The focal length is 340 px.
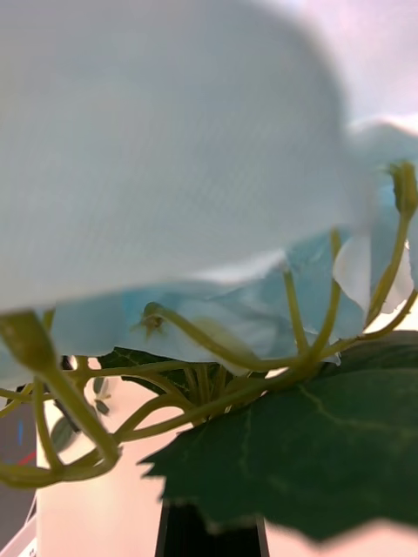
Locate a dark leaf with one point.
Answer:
[331,453]

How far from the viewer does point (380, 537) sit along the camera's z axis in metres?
0.310

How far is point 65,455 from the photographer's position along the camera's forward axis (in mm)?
555

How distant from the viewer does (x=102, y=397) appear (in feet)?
1.955

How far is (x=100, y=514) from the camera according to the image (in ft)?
1.514

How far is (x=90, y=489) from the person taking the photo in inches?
19.41

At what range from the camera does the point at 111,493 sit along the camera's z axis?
472 mm

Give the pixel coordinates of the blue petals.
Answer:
(175, 157)

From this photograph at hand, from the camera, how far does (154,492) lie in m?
0.443

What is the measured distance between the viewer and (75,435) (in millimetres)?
573
